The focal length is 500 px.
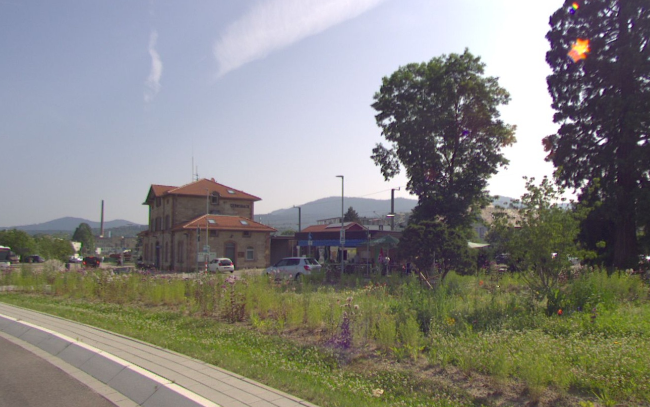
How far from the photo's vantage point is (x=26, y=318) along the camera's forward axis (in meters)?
10.0

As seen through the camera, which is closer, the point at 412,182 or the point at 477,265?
the point at 477,265

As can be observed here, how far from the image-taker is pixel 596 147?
3387 cm

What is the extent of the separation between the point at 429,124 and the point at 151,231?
46780mm

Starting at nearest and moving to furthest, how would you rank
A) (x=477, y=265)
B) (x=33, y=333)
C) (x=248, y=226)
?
(x=33, y=333)
(x=477, y=265)
(x=248, y=226)

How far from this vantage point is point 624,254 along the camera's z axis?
3349cm

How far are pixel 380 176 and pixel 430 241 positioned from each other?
27.2 meters

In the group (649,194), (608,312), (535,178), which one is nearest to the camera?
(608,312)

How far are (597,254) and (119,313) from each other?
33.6 ft

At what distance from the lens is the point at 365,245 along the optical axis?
3908 cm

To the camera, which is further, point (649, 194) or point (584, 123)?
point (584, 123)

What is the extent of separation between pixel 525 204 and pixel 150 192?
61195 mm

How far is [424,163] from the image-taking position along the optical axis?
35.2 metres

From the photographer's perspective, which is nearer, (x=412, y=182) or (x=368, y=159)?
(x=412, y=182)

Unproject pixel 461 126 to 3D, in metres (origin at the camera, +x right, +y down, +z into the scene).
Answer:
(9.82, -5.38, 35.51)

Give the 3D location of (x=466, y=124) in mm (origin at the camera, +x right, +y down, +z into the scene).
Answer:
(9560, -5184, 33299)

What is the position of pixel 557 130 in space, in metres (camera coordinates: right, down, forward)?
(17.57, -5.37, 36.57)

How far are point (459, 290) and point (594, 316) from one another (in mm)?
6122

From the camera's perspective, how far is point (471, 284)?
14.5 metres

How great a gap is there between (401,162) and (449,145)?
17.8ft

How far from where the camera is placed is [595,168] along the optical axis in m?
32.0

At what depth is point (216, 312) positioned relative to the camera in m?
11.6

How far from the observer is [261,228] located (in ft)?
192
